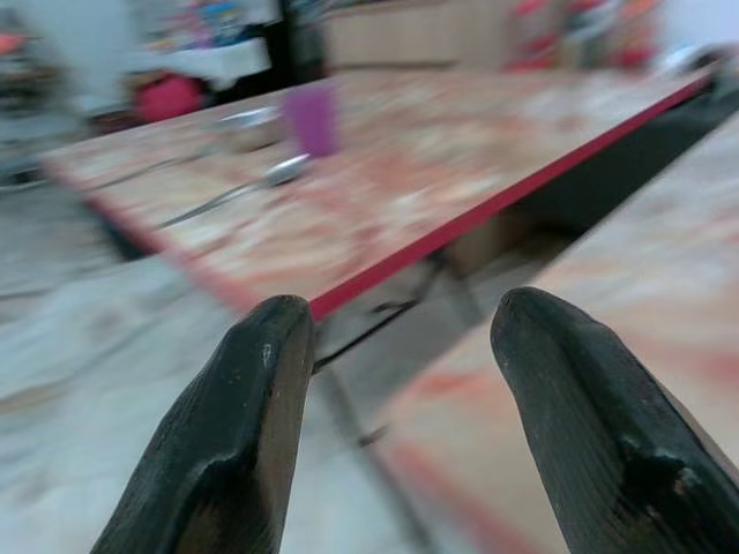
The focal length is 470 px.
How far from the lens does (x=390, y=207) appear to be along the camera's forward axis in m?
0.424

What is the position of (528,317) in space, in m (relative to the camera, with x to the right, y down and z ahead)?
(0.029, 0.007, 0.088)

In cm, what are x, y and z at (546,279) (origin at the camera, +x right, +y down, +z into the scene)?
(10.3, -0.2, 28.0)

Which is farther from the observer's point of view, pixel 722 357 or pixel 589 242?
pixel 589 242

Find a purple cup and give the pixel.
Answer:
[310,120]

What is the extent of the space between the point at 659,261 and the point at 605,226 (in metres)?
0.054

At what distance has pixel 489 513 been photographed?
0.536 feet

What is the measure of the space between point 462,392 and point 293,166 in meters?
0.396

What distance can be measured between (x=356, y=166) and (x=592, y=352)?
1.607 feet

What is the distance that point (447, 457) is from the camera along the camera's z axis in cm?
18.5

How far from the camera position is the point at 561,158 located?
1.601 feet

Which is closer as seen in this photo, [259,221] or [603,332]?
[603,332]

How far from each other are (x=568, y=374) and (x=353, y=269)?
0.885 ft

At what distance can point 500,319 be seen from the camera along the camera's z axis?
10.5 cm

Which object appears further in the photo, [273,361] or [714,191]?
[714,191]

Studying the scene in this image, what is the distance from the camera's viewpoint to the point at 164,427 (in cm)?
6.2

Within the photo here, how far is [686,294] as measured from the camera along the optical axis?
25.3 cm

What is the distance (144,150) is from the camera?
0.788m
